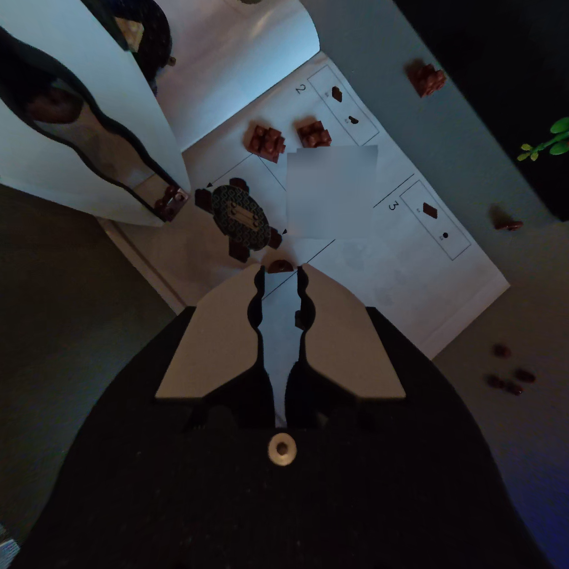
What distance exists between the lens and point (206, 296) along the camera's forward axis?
9.9 cm

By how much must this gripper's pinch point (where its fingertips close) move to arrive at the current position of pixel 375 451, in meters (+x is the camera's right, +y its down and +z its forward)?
(0.020, 0.045, -0.094)

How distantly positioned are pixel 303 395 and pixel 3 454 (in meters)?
0.170

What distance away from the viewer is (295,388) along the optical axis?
0.478 feet

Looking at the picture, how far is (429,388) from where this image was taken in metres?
0.065

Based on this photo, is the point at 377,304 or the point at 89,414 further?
the point at 377,304

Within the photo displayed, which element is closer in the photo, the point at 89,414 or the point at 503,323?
the point at 89,414

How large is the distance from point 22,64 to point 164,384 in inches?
5.98

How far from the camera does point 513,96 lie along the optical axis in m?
0.141

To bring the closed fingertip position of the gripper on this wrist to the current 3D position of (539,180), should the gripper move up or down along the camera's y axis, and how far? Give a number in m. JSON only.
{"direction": "up", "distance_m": 0.058}

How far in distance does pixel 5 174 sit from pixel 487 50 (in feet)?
0.803

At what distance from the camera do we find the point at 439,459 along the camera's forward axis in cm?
5.1

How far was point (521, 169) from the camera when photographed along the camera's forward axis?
16.2 cm

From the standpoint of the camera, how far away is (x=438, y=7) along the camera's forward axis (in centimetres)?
14.5

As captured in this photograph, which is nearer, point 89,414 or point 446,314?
point 89,414

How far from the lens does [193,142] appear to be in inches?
5.83

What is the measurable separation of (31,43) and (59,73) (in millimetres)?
11

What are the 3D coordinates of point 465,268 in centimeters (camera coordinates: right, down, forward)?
(12.0, -1.0, 15.8)

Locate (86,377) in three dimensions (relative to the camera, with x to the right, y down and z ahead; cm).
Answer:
(-11.4, 5.4, 13.8)

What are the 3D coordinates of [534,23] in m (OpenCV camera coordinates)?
(0.124, -0.130, 0.119)

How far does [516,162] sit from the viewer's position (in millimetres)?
161

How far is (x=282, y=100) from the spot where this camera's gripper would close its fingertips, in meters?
0.108

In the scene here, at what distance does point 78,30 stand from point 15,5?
15 millimetres

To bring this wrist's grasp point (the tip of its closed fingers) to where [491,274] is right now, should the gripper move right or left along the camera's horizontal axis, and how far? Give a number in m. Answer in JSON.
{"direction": "right", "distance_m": 0.139}

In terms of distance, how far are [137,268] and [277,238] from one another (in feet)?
0.282
